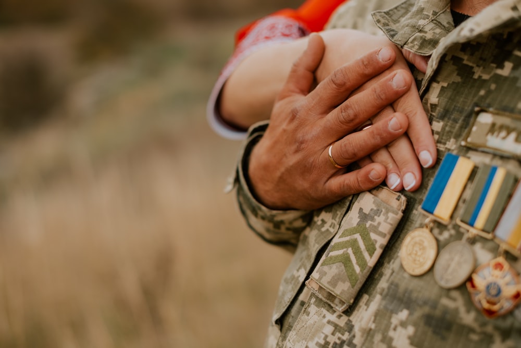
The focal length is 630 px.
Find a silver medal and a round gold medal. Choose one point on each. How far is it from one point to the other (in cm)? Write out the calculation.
Silver medal: at (454, 264), depth: about 41.9 cm
Round gold medal: at (418, 251), depth: about 44.0 cm
Offset in the image plane: about 2.0 cm
Depth offset = 44.0 - 41.9 = 2.1 cm
Distance = sqrt(offset in the image plane^2 + depth offset^2) = sqrt(2.0^2 + 2.1^2) = 2.9 cm
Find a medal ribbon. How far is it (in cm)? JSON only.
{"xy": [447, 186], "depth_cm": 43.5}
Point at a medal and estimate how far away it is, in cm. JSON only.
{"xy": [436, 211], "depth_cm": 43.7}
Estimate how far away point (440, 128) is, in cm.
45.7
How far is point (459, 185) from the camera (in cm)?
43.0
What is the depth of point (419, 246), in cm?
44.1
